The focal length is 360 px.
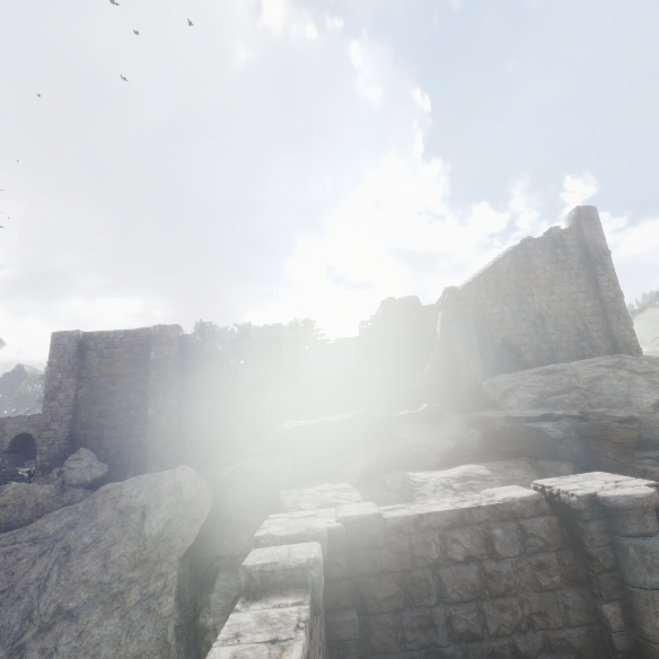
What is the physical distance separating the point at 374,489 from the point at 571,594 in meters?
6.12

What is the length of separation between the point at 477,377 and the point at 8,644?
19572 millimetres

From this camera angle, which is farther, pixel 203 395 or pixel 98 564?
pixel 203 395

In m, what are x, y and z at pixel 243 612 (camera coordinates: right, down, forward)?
(-0.69, 2.27, 2.91)

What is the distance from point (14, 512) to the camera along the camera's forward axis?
13.6 m

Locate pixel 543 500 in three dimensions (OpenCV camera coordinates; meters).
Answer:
(3.21, 2.57, 5.34)

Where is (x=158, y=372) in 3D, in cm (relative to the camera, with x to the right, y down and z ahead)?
(-816, 211, 1746)

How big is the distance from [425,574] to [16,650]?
473 inches

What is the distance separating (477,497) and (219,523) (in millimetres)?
9032

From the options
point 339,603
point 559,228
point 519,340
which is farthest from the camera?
point 559,228

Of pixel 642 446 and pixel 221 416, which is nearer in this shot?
pixel 642 446

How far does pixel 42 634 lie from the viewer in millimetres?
9996

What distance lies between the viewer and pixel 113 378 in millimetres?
17520

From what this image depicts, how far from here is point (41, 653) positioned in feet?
31.7

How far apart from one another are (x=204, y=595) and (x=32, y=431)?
3204 centimetres

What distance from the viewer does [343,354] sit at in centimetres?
2358

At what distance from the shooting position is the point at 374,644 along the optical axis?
493 centimetres

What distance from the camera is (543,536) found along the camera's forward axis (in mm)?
5225

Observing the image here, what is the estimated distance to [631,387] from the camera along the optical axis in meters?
13.8

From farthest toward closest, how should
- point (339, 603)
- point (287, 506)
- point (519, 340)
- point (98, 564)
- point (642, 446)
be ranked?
point (519, 340) > point (642, 446) > point (98, 564) > point (287, 506) > point (339, 603)

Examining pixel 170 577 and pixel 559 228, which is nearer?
pixel 170 577

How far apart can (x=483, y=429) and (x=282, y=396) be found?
30.1 ft

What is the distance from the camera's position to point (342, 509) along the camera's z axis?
5820 mm
